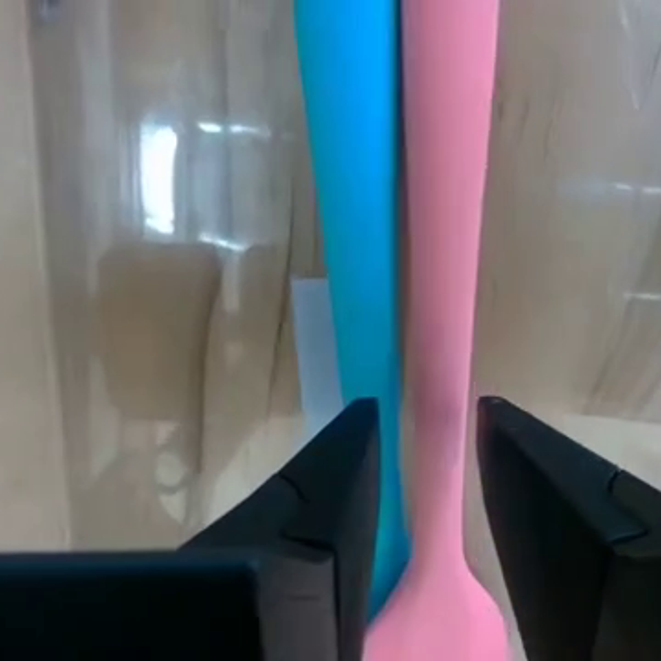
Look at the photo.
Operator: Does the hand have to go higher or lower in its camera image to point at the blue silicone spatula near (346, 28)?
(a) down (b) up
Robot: b
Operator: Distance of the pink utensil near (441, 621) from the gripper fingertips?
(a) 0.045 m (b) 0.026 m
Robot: a
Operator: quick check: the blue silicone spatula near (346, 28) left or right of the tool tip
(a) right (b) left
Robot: b
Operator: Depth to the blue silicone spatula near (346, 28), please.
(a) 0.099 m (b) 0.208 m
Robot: a
